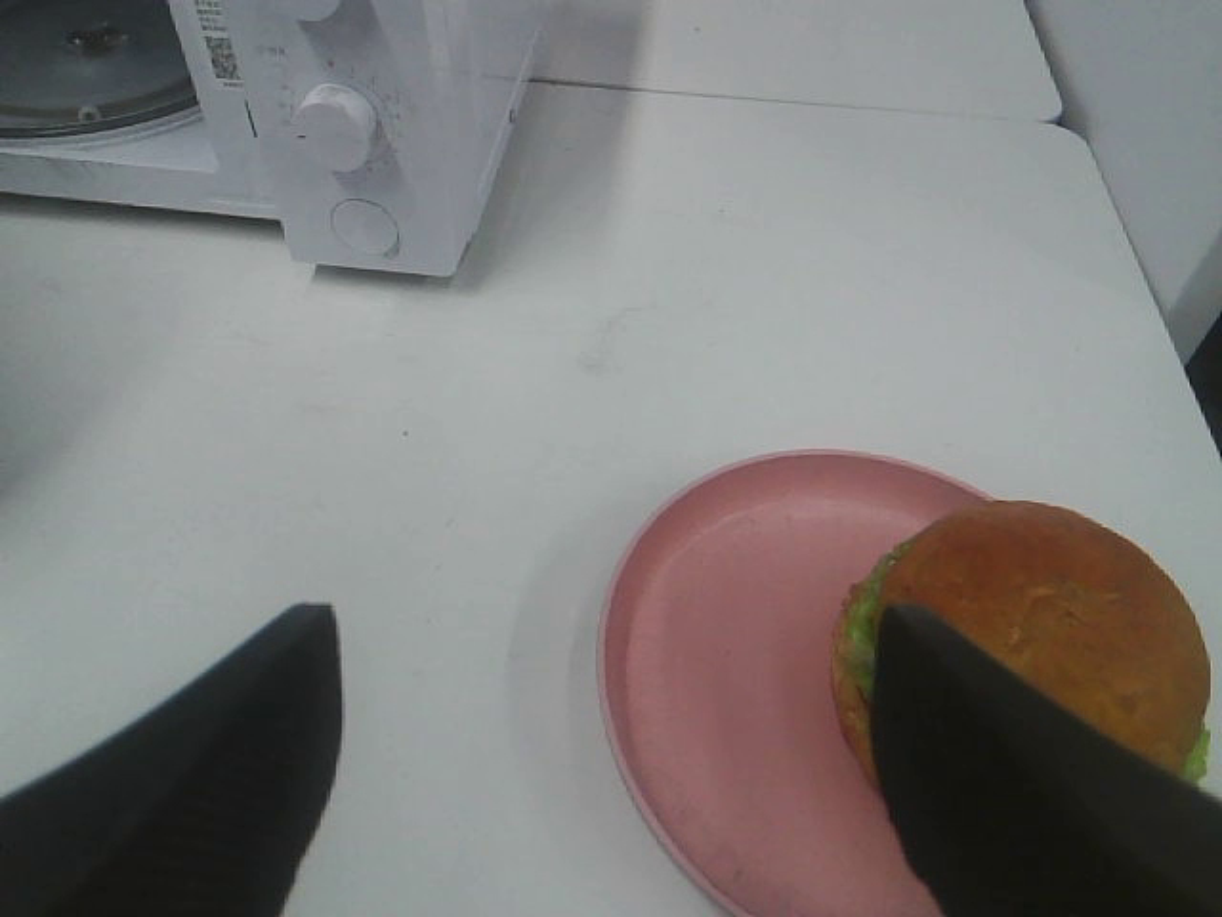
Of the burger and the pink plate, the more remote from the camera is the pink plate.
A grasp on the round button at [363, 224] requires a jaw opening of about 0.034 m.
